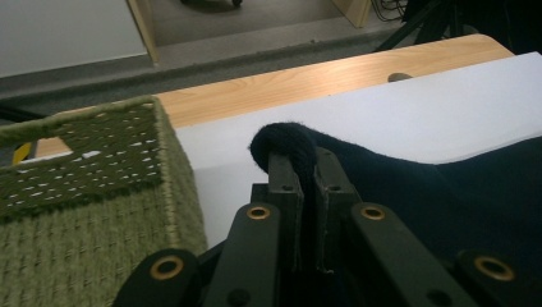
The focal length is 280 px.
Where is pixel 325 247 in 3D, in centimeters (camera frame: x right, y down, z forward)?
(1.6, 2.8, 8.0)

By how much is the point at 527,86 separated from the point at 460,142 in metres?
0.189

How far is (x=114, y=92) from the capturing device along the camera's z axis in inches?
49.44

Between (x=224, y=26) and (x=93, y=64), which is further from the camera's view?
(x=224, y=26)

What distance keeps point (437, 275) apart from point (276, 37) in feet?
5.311

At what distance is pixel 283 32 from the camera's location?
1563 mm

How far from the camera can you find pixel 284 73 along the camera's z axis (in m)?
0.464

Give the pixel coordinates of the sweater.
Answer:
[285, 141]

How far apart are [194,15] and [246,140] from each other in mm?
1569

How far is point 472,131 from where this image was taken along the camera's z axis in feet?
1.227

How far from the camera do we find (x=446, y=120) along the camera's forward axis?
383 millimetres

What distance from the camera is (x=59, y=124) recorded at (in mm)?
218

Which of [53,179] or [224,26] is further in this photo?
[224,26]

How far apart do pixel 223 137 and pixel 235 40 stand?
1.303 m

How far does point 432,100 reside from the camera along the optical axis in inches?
16.00

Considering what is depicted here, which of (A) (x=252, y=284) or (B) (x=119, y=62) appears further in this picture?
(B) (x=119, y=62)

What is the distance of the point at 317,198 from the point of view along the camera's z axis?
84 mm

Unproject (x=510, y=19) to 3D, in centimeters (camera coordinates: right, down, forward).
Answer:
(85.2, -47.1, 97.5)
